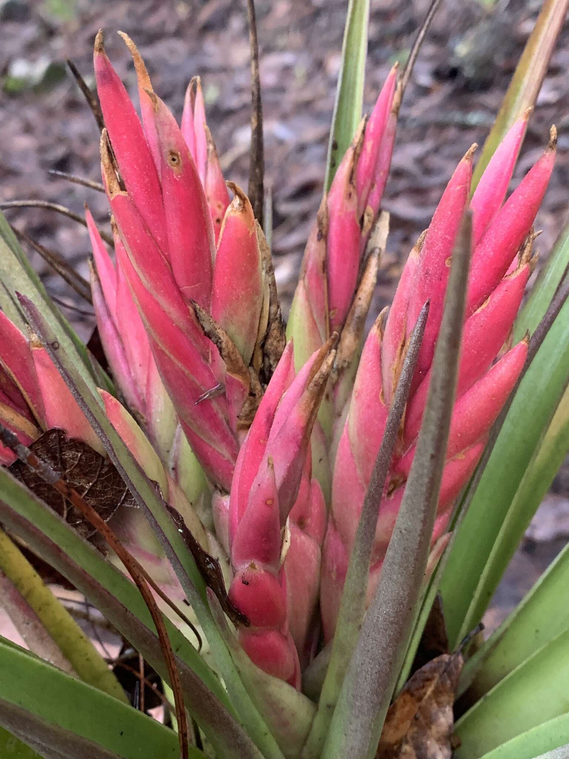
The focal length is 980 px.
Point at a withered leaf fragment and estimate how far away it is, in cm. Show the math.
Position in the image: (76, 477)
Edges: (30, 447), (135, 504)
Apparent span = √((135 - 30)² + (504 - 447)²) = 119 px
Real span ≈ 3.3 cm
Distance = focal length × real span / apparent span = 980 × 3.3 / 119 = 27.2 cm
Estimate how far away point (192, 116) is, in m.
0.320
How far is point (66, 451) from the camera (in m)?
0.267
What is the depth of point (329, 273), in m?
0.317
